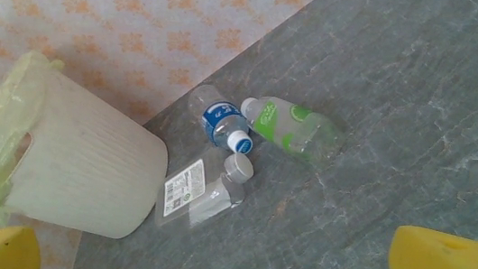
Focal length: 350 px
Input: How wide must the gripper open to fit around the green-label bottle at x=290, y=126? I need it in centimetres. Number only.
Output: 5.4
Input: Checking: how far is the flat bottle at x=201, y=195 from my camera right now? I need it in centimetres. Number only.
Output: 48.1
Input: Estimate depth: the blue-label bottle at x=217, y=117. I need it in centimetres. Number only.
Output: 52.4
